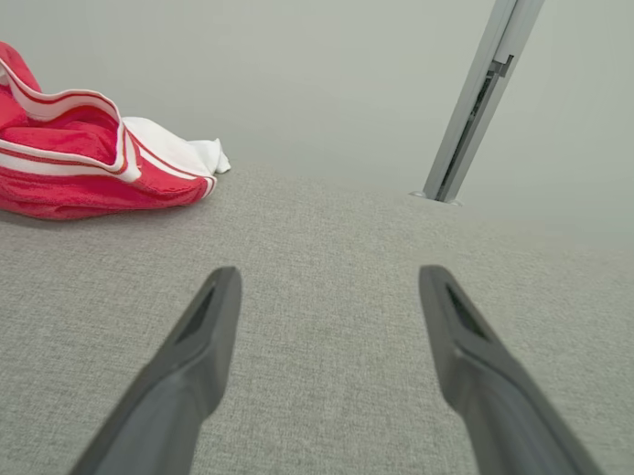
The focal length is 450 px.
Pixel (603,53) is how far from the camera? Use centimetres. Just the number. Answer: 69.2
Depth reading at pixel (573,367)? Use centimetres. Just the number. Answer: 26.7
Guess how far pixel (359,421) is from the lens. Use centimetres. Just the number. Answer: 20.8
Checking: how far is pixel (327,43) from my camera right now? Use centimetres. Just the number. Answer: 70.6
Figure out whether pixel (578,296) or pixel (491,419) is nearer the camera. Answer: pixel (491,419)
